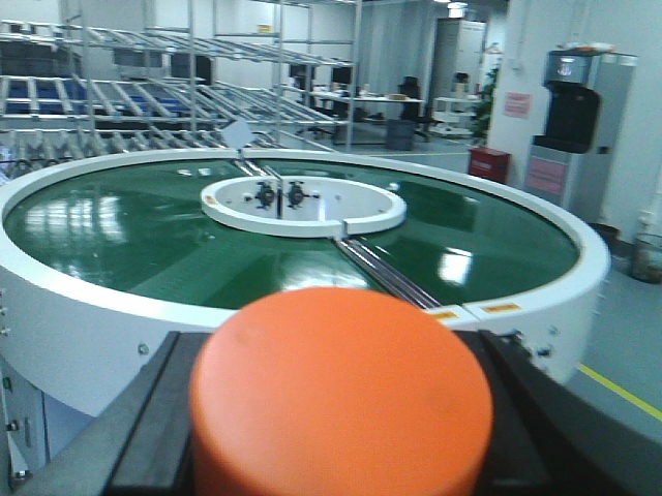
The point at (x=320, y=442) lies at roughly 72 mm from the camera.
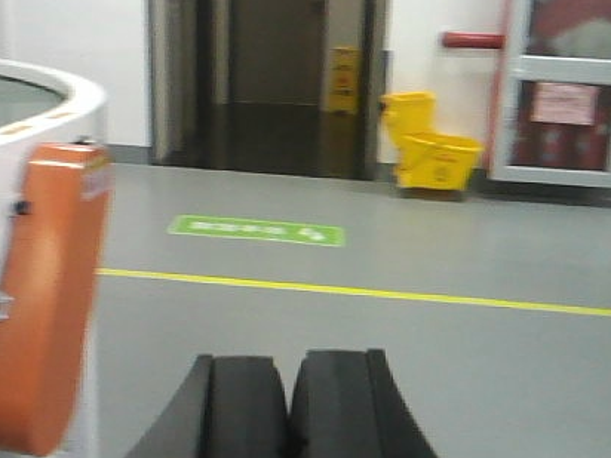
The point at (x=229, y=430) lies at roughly 102 mm from the camera.
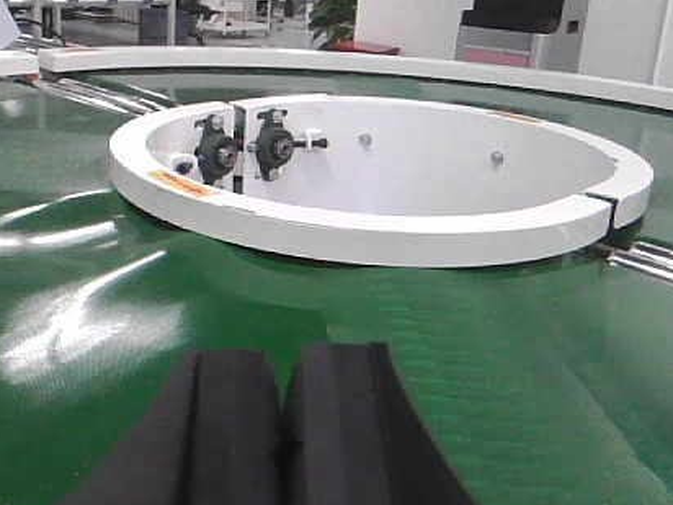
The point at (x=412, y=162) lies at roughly 1171 mm from the camera.
